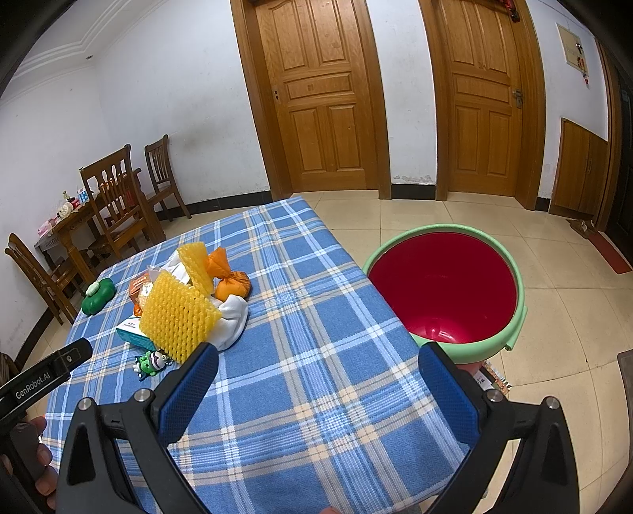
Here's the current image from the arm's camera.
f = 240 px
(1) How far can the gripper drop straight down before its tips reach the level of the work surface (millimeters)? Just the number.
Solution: 78
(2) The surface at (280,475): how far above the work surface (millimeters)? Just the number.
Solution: 0
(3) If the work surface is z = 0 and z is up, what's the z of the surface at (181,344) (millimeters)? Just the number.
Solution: 27
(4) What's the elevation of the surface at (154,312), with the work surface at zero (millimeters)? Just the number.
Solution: 58
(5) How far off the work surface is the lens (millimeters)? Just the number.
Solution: 187
